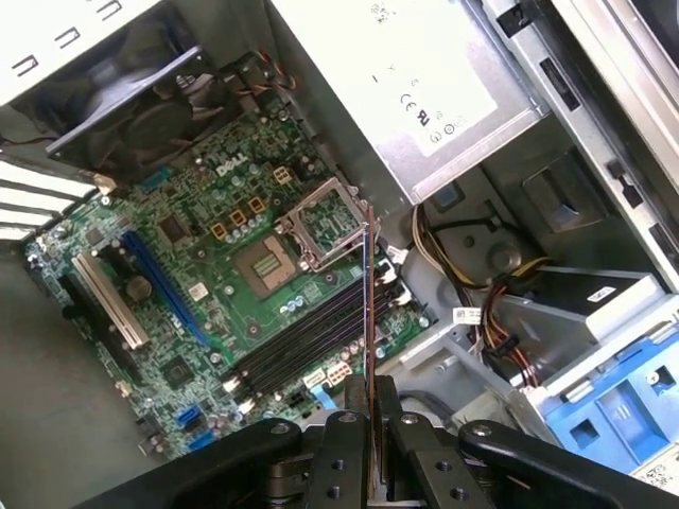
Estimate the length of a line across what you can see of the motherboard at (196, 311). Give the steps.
Actual span: about 24.9 cm
Endpoints: (105, 368), (364, 208)
Span in pixels = sqrt((364 - 105)^2 + (368 - 208)^2) = 304 px
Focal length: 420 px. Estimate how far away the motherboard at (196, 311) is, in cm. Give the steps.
Depth = focal length * actual span / span in pixels = 420 * 24.9 / 304 = 34.4 cm
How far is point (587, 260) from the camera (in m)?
0.267
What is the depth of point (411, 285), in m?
0.353
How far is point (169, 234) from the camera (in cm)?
33.9
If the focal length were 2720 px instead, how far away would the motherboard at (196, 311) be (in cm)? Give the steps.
Depth = focal length * actual span / span in pixels = 2720 * 24.9 / 304 = 222.8 cm
